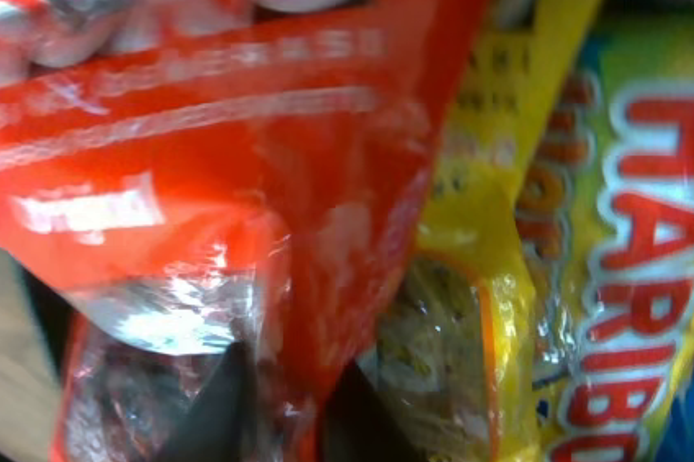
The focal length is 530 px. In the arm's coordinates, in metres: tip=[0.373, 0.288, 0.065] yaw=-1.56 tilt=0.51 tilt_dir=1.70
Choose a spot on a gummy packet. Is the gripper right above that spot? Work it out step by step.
Gummy packet: at (678, 108)
Where the gripper would land: (404, 202)
Gap right in the image ≈ 0.052 m
Gap up in the image ≈ 0.041 m
Image right, in the arm's axes = (cos(yaw), sin(yaw)) = (cos(-1.56), sin(-1.56)) = (0.011, -1.000)
Image up, in the arm's axes = (-sin(yaw), cos(yaw)) = (1.000, 0.011)
Move = gap right · image right + gap up · image up = 0.052 · (0.011, -1.000) + 0.041 · (1.000, 0.011) = (0.042, -0.052) m
Goal = tip + move = (0.373, 0.288) + (0.042, -0.052) = (0.415, 0.236) m
Distance to move = √(0.042² + (-0.052)²) = 0.067 m
Lined up (within 0.02 m)? 0.067 ≥ 0.02, so no
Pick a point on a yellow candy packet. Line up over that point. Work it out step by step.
Yellow candy packet: at (455, 335)
Where the gripper would land: (404, 202)
Gap right in the image ≈ 0.025 m
Gap up in the image ≈ -0.001 m
Image right, in the arm's axes = (cos(yaw), sin(yaw)) = (cos(-1.56), sin(-1.56)) = (0.011, -1.000)
Image up, in the arm's axes = (-sin(yaw), cos(yaw)) = (1.000, 0.011)
Move = gap right · image right + gap up · image up = 0.025 · (0.011, -1.000) + (-0.001) · (1.000, 0.011) = (-0.001, -0.025) m
Goal = tip + move = (0.373, 0.288) + (-0.001, -0.025) = (0.372, 0.263) m
Distance to move = √((-0.001)² + (-0.025)²) = 0.025 m
Already lined up (within 0.02 m)? 0.025 ≥ 0.02, so no
